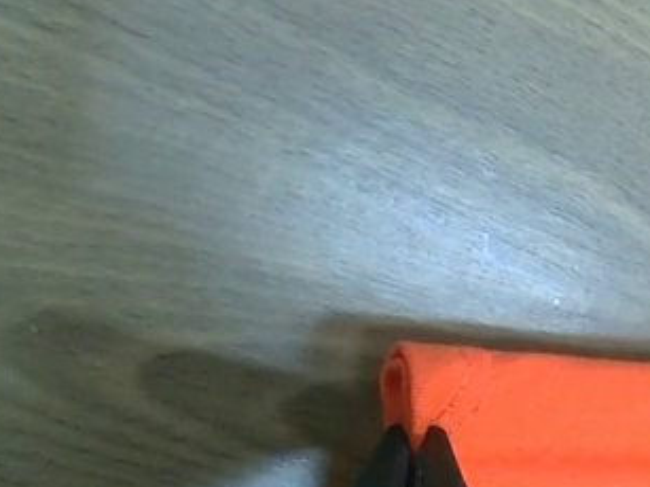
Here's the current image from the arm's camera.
> Which object lies further away from the lens, the point at (473, 308) or the point at (202, 174)?
As for the point at (473, 308) and the point at (202, 174), the farther away is the point at (473, 308).
> Estimate how far from the lens the point at (183, 485) is. (Unit: m)
Measured from the camera, the point at (183, 485) is 0.146 metres away.
> Estimate the distance between the camera and the point at (92, 456). (Unit: m)
From the viewpoint of this photo, the point at (92, 456) is 0.140 metres away.
> What's the camera depth reading for the point at (490, 471)? (Unit: m)
The point at (490, 471) lies at roughly 0.155 metres from the camera.
> Range to the point at (500, 121)? (Unit: m)
The point at (500, 121) has a depth from the camera of 0.156 metres.
> In three-dimensional space, how far apart are the point at (606, 155) and the point at (202, 174)? (Unit: m)
The 3D distance between the point at (606, 155) and the point at (202, 174) comes to 0.081 metres.
> How far is the point at (92, 456) to the point at (500, 121)? (Unit: m)
From the point at (92, 456) to the point at (500, 121) it is 0.093 metres.
